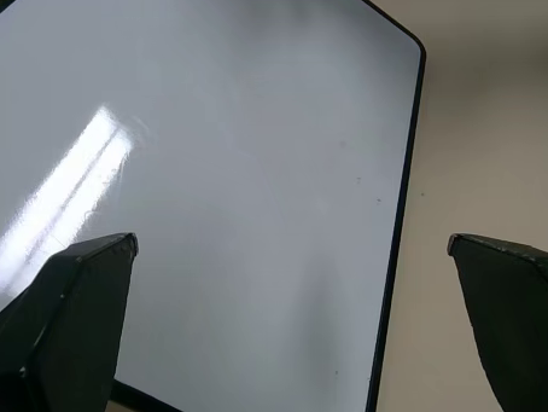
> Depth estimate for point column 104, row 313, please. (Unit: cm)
approximately 8.2 cm
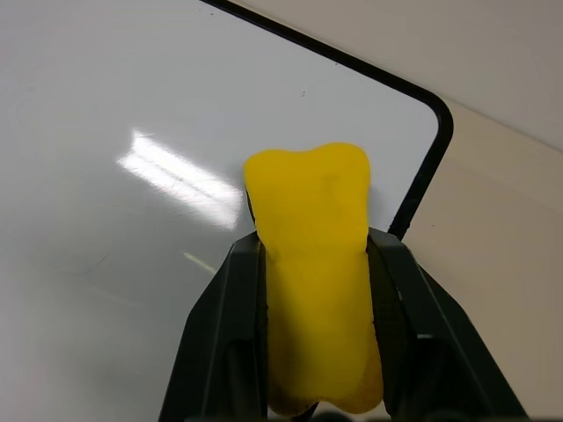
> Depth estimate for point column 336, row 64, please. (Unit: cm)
approximately 13.3 cm
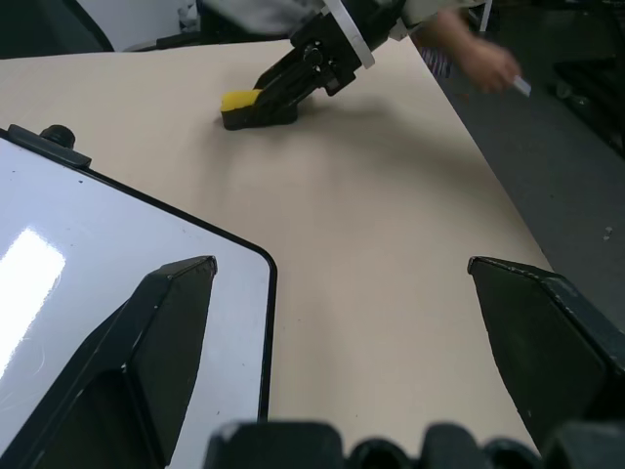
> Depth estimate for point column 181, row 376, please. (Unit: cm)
approximately 7.6 cm
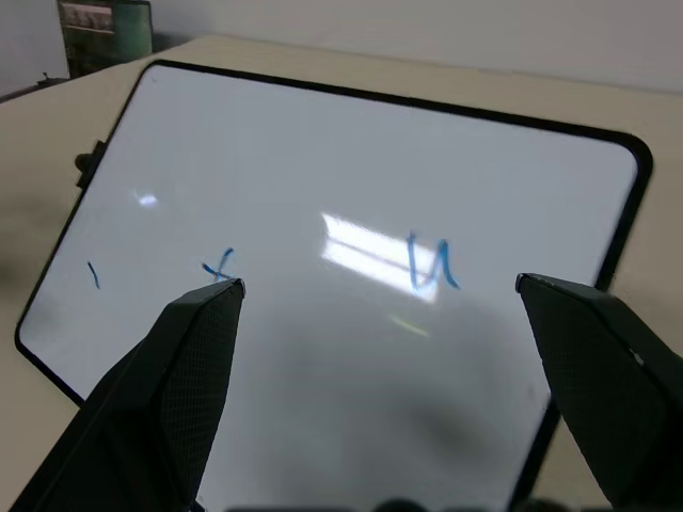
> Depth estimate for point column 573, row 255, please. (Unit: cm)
approximately 14.6 cm
